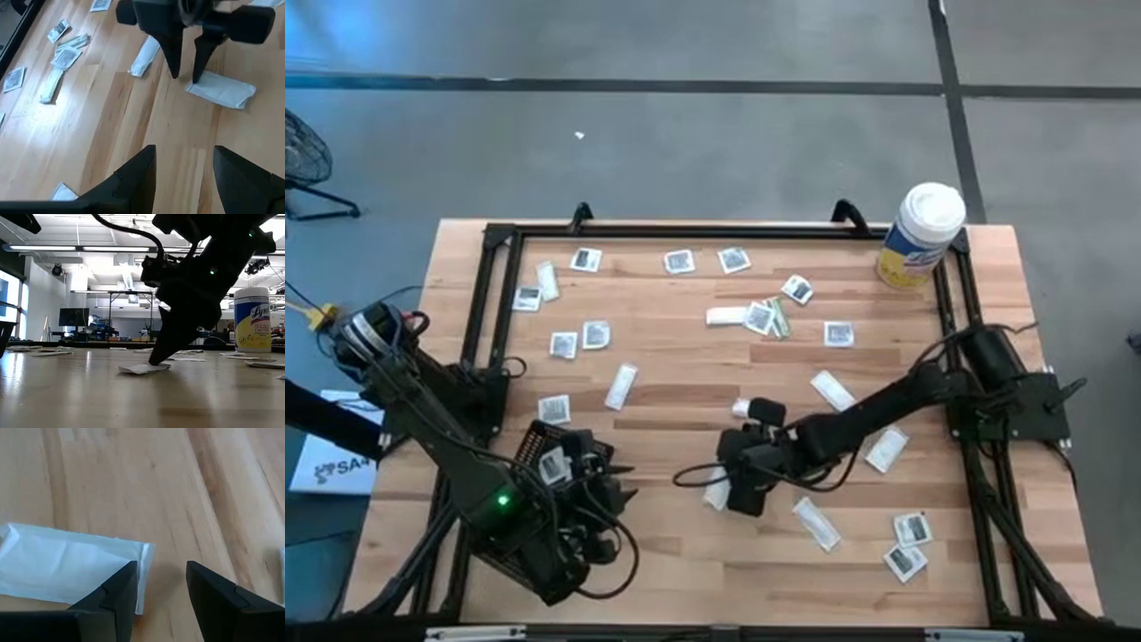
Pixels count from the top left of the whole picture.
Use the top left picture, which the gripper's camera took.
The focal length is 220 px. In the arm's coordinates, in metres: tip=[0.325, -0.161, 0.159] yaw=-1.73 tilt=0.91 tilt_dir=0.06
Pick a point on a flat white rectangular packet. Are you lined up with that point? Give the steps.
Flat white rectangular packet: at (219, 90)
Where the gripper would land if lowered straight down: (215, 205)
Offset right in the image ≈ 0.023 m
Offset up in the image ≈ 0.143 m
Image right, in the arm's axes = (cos(yaw), sin(yaw)) = (cos(-1.73), sin(-1.73)) = (-0.159, -0.987)
Image up, in the arm's axes = (-sin(yaw), cos(yaw)) = (0.987, -0.159)
Move = offset right · image right + offset up · image up = 0.023 · (-0.159, -0.987) + 0.143 · (0.987, -0.159) = (0.137, -0.045) m
New position = tip + move = (0.325, -0.161) + (0.137, -0.045) = (0.462, -0.206) m
Length of the move = √(0.137² + (-0.045)²) = 0.144 m
Lined up (within 0.02 m)? 0.144 ≥ 0.02, so no
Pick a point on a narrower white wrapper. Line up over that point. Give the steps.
Narrower white wrapper: at (145, 56)
Where the gripper would land if lowered straight down: (215, 205)
Offset right in the image ≈ -0.090 m
Offset up in the image ≈ 0.241 m
Image right, in the arm's axes = (cos(yaw), sin(yaw)) = (cos(-1.73), sin(-1.73)) = (-0.159, -0.987)
Image up, in the arm's axes = (-sin(yaw), cos(yaw)) = (0.987, -0.159)
Move = offset right · image right + offset up · image up = -0.090 · (-0.159, -0.987) + 0.241 · (0.987, -0.159) = (0.252, 0.051) m
New position = tip + move = (0.325, -0.161) + (0.252, 0.051) = (0.577, -0.110) m
Length of the move = √(0.252² + 0.051²) = 0.257 m
Already lined up (within 0.02 m)? 0.257 ≥ 0.02, so no
